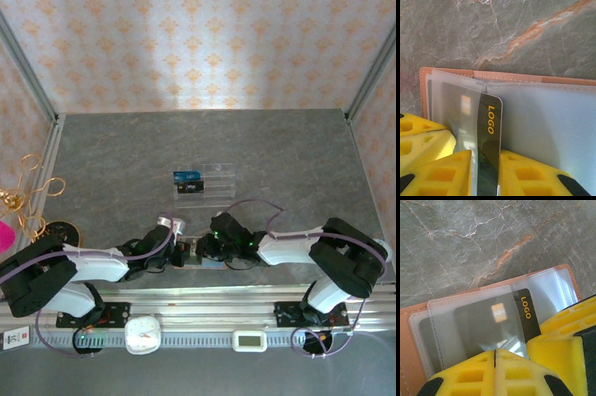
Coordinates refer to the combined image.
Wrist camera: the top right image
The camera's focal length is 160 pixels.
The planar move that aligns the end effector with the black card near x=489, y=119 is 0.1 in to the right and 1.0 in up.
